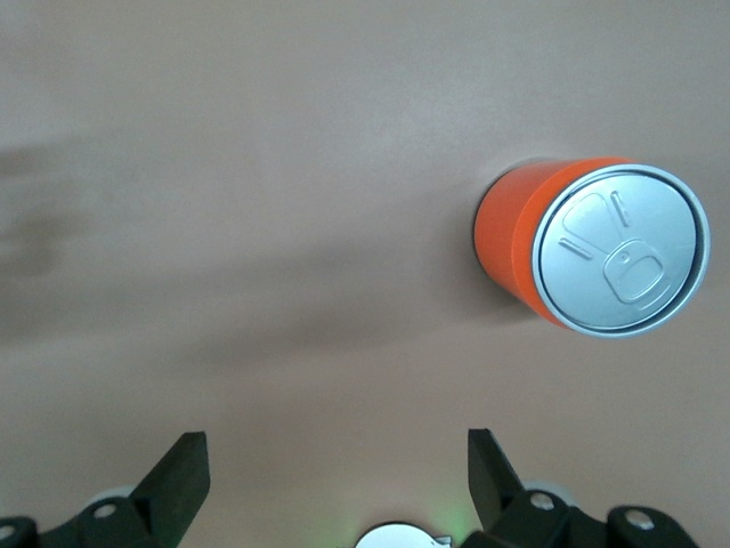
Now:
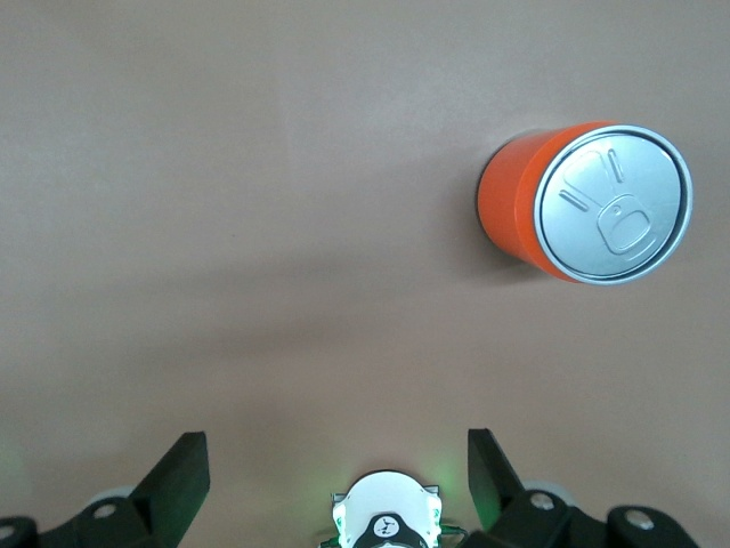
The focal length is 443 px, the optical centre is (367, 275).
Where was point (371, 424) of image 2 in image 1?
[374, 474]
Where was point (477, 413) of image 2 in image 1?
hidden
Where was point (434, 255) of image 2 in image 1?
[431, 296]
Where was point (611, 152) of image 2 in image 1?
[615, 195]
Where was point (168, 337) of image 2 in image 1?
[157, 392]
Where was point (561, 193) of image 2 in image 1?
[561, 241]
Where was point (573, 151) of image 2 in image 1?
[573, 194]
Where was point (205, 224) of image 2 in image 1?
[189, 275]
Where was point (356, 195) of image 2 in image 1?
[345, 238]
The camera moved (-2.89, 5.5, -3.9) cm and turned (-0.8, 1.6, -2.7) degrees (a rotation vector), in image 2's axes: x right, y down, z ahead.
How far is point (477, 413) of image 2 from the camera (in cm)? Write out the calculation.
Same point in image 1: hidden, so can't triangulate
Estimated depth ≈ 73.1 cm
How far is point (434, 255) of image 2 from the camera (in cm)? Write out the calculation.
Same point in image 1: (431, 296)
Lens distortion: small
With the camera's turn undone = (431, 296) rotated by (0.8, -1.6, 2.7) degrees = (417, 292)
Parallax in y = 292 - 255 = 37 px
Pixels from centre = 292 - 275 = 17 px
Depth = (focal length × move down - pixels from centre × move ahead) / parallax = (443 × 5.5 - 17 × (-3.9)) / 37 = (2436.5 - (-66.3)) / 37 = 2502.8 / 37 = 67.6 cm
